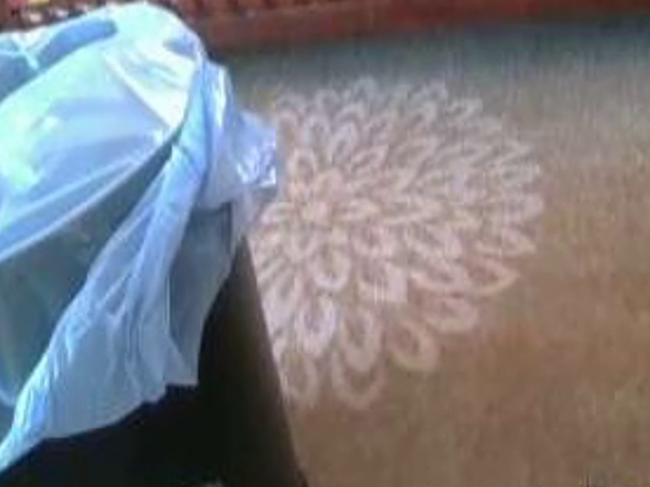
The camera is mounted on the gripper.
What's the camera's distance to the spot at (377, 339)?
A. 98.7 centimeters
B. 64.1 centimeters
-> B.
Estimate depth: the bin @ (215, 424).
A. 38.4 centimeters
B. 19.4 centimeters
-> A.
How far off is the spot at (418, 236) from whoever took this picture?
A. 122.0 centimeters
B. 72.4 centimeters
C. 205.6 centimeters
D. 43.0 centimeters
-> B.
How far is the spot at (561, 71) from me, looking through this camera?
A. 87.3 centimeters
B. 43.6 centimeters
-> A.
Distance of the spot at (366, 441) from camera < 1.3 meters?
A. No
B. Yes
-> B.
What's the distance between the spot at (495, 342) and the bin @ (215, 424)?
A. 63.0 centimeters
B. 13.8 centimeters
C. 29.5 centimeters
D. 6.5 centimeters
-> C.
